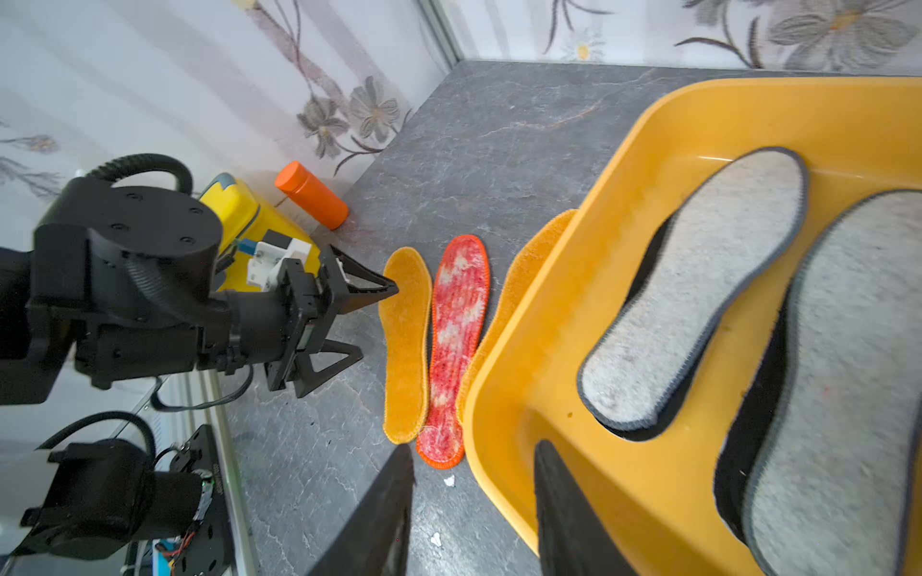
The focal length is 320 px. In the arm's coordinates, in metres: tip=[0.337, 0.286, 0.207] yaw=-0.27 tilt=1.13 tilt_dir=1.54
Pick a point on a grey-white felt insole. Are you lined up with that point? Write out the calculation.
Grey-white felt insole: pixel (737, 221)
Where the gripper would land if lowered vertically: (588, 501)
Error right in the image ~ 0.153 m
Error up in the image ~ 0.170 m
Image right, in the arm's axes = (cos(yaw), sin(yaw)) = (cos(-0.27), sin(-0.27)) = (0.964, -0.267)
Image up, in the arm's axes = (-sin(yaw), cos(yaw)) = (0.267, 0.964)
Move = error right * image right + error up * image up = 0.153 * (0.964, -0.267) + 0.170 * (0.267, 0.964) = (0.193, 0.123) m
Target = tip + move = (0.337, 0.286) + (0.193, 0.123) = (0.530, 0.409) m
Distance to move = sqrt(0.193**2 + 0.123**2) = 0.229 m
Lined up (within 0.02 m)? 0.229 >= 0.02, so no
